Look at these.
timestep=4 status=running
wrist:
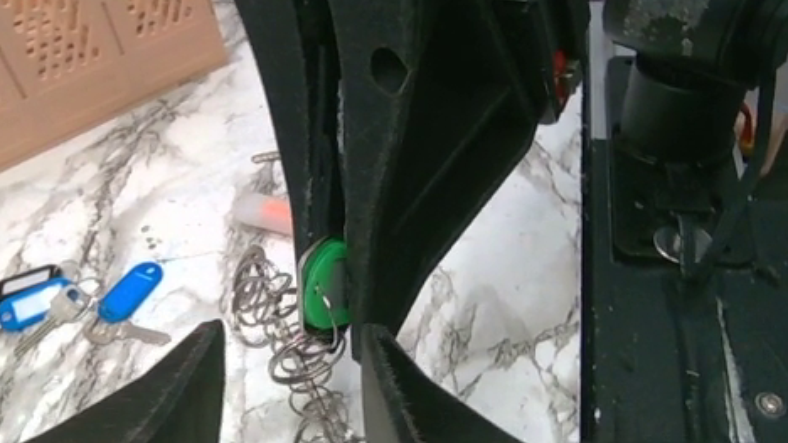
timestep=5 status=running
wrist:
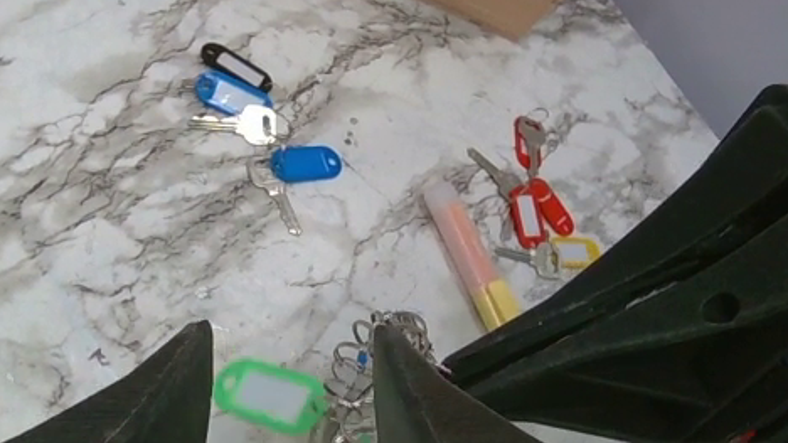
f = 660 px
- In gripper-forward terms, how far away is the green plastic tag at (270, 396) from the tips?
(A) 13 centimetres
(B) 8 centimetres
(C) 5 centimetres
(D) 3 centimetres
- B
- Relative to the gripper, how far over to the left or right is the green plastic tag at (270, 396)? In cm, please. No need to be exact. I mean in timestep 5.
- 2 centimetres to the left
